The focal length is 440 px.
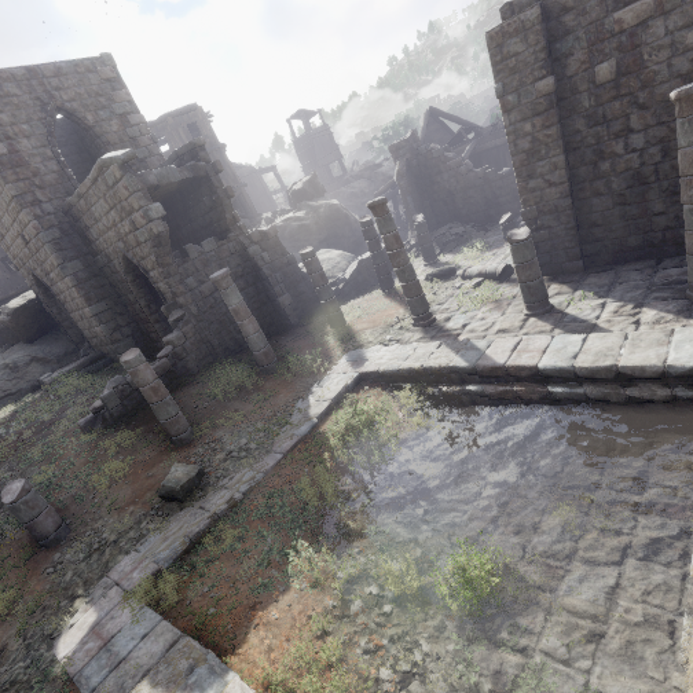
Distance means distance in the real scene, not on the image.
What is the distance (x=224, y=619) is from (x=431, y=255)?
57.8 ft

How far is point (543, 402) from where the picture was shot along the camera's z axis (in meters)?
8.44

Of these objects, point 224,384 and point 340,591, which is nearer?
point 340,591

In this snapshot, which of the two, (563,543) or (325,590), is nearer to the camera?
(563,543)

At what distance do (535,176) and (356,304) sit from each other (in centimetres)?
824

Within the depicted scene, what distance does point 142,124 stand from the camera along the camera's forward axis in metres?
18.8

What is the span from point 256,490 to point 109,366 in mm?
12521

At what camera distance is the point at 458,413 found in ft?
30.3

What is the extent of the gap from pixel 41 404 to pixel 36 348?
6995 millimetres

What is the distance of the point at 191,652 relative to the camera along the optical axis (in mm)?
5511

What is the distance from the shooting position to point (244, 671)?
5.43 meters

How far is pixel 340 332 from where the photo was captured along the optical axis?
15.3 m

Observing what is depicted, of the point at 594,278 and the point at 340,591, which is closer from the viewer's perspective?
the point at 340,591

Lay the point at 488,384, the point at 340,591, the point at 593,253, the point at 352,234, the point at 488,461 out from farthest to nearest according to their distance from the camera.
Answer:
the point at 352,234 → the point at 593,253 → the point at 488,384 → the point at 488,461 → the point at 340,591

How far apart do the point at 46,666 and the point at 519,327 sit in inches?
453

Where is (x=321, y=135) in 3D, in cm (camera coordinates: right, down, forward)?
(-292, -2425, 5318)

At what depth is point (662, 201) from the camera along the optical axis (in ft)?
36.7

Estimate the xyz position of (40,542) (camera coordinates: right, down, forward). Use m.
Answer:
(-6.49, 4.18, 9.08)

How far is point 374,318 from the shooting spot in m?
15.9

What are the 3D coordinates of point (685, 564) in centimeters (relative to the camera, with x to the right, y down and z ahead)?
(381, 246, 474)

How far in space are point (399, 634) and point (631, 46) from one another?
12.7 metres

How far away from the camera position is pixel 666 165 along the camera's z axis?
1082 cm

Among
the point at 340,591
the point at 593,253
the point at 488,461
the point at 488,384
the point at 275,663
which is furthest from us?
the point at 593,253
